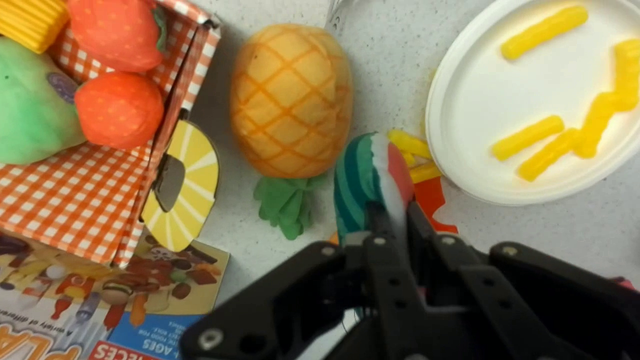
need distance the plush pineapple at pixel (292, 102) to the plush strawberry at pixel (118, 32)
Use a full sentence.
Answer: The plush pineapple at pixel (292, 102) and the plush strawberry at pixel (118, 32) are 10.6 cm apart.
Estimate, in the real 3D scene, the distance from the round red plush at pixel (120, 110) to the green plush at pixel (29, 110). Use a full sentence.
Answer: The direct distance between the round red plush at pixel (120, 110) and the green plush at pixel (29, 110) works out to 5.3 cm.
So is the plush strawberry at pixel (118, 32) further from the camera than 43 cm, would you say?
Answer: Nope.
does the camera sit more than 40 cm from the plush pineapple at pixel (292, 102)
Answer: Nope.
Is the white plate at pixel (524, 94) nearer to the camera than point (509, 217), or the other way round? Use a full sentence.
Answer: Comparing point (509, 217) with the white plate at pixel (524, 94), the nearer to the camera is the white plate at pixel (524, 94).
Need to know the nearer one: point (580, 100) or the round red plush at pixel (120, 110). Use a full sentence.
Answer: When point (580, 100) and the round red plush at pixel (120, 110) are compared by distance to the camera, the closer is the round red plush at pixel (120, 110).
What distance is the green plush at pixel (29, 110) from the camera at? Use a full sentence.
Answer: The green plush at pixel (29, 110) sits 22.5 cm from the camera.
